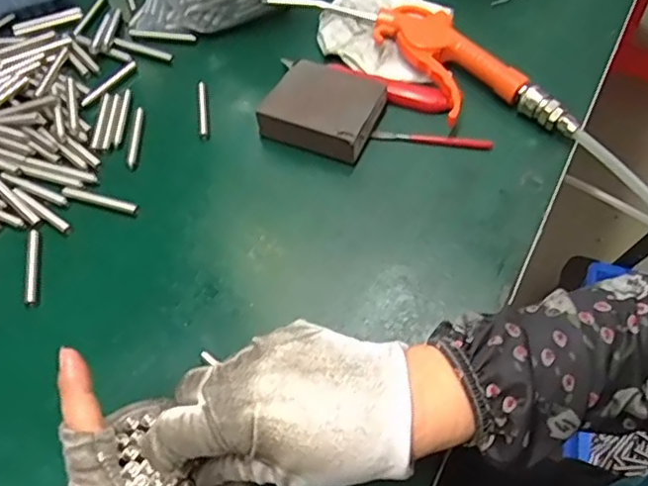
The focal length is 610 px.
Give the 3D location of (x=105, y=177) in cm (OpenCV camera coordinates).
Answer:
(-16.2, -4.8, 47.1)

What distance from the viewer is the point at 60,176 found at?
470mm

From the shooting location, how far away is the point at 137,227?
1.458 ft

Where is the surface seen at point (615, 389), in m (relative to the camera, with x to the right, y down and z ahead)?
(0.142, 0.071, 0.283)

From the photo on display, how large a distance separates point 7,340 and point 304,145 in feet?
0.797

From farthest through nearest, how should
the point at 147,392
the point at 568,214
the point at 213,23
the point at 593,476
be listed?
the point at 568,214 > the point at 213,23 > the point at 593,476 > the point at 147,392

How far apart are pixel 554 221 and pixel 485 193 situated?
104.2 cm

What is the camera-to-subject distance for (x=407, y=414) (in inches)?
10.13

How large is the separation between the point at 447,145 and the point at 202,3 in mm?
240

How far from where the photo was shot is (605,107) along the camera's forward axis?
1.524 meters

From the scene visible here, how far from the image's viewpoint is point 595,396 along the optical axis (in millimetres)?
281

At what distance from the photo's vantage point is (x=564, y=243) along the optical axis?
1.442 metres

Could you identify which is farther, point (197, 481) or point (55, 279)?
point (55, 279)

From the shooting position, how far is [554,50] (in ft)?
1.973

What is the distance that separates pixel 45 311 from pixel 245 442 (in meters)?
0.224

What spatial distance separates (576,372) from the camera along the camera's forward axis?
0.278 m

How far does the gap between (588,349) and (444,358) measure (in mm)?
70

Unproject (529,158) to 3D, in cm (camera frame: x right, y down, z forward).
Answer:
(16.3, -6.6, 47.3)

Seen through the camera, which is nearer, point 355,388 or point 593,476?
point 355,388

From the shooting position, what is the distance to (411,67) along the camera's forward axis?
52.1 centimetres

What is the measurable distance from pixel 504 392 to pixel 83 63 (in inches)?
17.89

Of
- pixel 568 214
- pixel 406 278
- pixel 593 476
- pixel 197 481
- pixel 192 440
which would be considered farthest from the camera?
pixel 568 214
